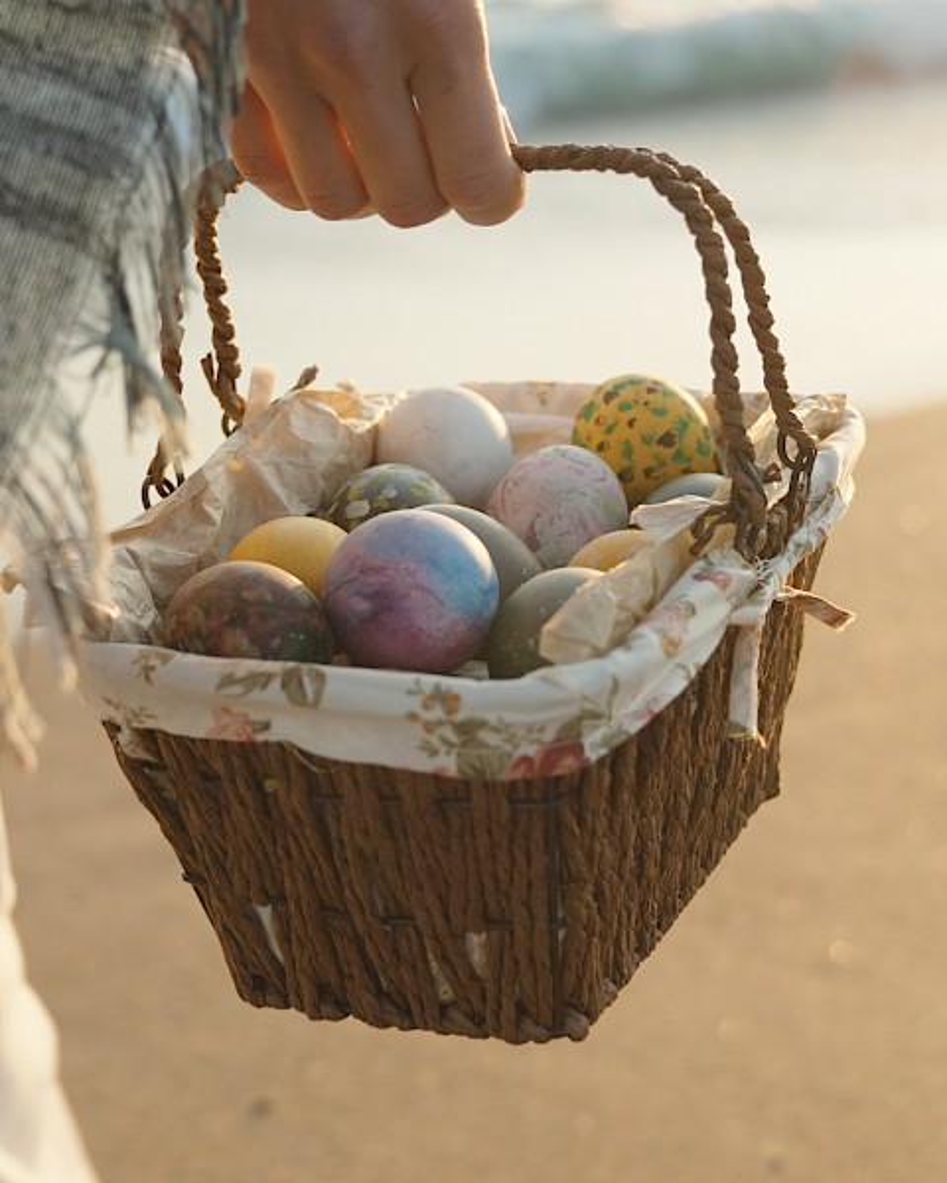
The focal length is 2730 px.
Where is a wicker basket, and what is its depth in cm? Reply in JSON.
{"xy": [500, 850], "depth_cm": 74.1}
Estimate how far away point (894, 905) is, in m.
1.207
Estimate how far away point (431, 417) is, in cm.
93.1
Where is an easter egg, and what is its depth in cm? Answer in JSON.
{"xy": [411, 592], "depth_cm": 78.8}
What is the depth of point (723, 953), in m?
1.181
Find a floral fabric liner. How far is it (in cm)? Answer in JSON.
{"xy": [438, 702], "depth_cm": 70.7}
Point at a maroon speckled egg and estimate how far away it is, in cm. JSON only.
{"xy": [247, 616], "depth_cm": 78.2}
